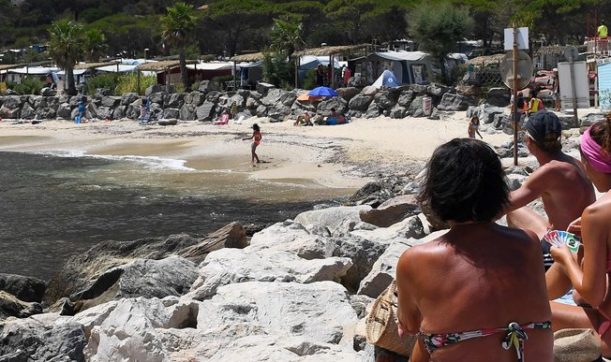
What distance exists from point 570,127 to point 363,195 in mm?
9511

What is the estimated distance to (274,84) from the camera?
46.0m

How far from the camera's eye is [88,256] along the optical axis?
1088 centimetres

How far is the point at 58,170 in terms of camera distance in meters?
26.8

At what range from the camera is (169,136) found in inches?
1433

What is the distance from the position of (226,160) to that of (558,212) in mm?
22558

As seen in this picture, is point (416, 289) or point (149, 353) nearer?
point (416, 289)

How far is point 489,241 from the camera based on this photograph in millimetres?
3050

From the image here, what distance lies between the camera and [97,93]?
50637mm

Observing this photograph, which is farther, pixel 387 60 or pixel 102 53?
pixel 102 53

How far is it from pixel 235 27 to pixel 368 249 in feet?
184

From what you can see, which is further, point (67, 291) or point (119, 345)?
point (67, 291)

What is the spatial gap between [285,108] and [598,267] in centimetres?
3497

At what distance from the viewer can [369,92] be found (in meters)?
37.3

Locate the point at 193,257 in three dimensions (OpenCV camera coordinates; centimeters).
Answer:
(-137, 94, 1026)

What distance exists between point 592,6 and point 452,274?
54.0 metres

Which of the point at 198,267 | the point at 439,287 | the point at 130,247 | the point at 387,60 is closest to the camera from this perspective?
the point at 439,287

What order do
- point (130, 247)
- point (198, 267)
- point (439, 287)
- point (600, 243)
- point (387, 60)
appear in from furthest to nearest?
1. point (387, 60)
2. point (130, 247)
3. point (198, 267)
4. point (600, 243)
5. point (439, 287)

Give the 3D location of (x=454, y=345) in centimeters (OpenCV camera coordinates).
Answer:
(54, 59, 306)

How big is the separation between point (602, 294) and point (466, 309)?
140 centimetres

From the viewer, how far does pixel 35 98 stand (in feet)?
167

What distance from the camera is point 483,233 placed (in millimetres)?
3065

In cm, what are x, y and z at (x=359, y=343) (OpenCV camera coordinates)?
(34, 104, 541)
